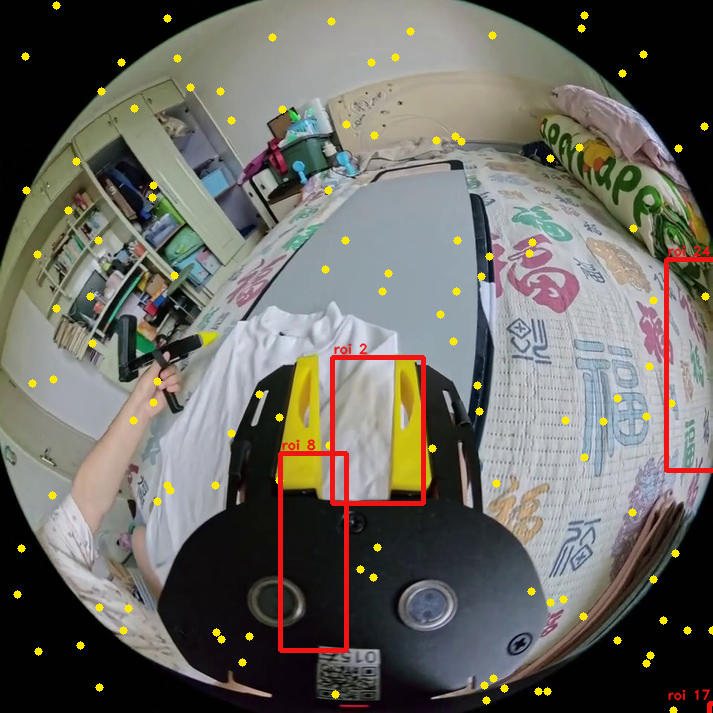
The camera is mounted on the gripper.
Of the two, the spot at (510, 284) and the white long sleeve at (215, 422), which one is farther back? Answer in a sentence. Between the spot at (510, 284) and the white long sleeve at (215, 422), the greater distance from the camera belongs to the white long sleeve at (215, 422).
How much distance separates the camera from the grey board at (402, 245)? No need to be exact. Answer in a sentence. Seen from the camera, the grey board at (402, 245) lies at a depth of 41 cm.
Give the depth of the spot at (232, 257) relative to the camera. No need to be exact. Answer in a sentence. From the lens, the spot at (232, 257) is about 220 cm away.
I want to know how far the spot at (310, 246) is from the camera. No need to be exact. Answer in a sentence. The range from the camera to the spot at (310, 246) is 58 cm.
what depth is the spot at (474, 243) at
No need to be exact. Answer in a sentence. In this image, the depth of the spot at (474, 243) is roughly 33 cm.
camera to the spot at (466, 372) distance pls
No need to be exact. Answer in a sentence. The spot at (466, 372) lies at roughly 23 cm from the camera.
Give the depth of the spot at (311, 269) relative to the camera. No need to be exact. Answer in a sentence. Measured from the camera, the spot at (311, 269) is 49 cm away.
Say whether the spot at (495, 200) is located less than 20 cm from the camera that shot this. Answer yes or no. No
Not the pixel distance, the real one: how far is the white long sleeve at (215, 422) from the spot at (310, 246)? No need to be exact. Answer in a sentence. The distance separating the white long sleeve at (215, 422) and the spot at (310, 246) is roughly 55 cm.
